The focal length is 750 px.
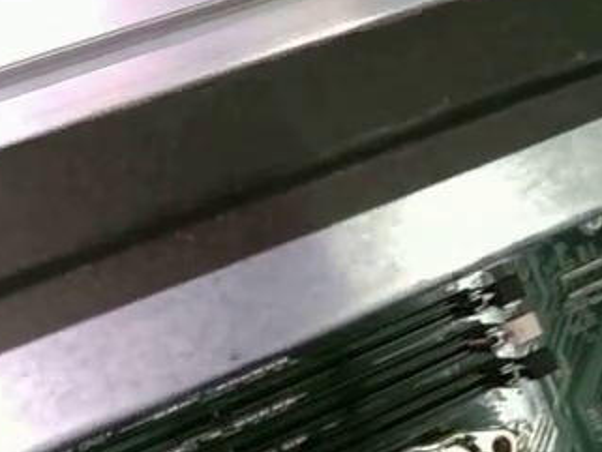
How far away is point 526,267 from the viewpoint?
0.210 m

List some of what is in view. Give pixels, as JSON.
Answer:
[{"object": "metal wall", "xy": [297, 269]}]

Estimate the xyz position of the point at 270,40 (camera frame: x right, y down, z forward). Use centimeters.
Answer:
(-0.9, -5.7, 22.7)

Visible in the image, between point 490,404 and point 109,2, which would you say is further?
point 109,2

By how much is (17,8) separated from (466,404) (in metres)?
0.171

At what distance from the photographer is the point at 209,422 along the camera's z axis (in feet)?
0.621

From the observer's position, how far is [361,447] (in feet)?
0.634

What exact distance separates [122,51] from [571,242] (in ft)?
0.469

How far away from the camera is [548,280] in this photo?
21.0cm

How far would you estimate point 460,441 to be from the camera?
0.645ft

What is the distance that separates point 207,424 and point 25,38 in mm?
123

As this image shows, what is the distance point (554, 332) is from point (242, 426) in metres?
0.090

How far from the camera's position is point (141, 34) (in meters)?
0.224

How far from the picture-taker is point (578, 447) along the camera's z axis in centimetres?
20.4

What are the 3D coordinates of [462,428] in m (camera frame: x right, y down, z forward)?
(0.043, 0.054, 0.198)

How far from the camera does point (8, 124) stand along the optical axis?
21.3cm

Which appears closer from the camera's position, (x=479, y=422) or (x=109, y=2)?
(x=479, y=422)
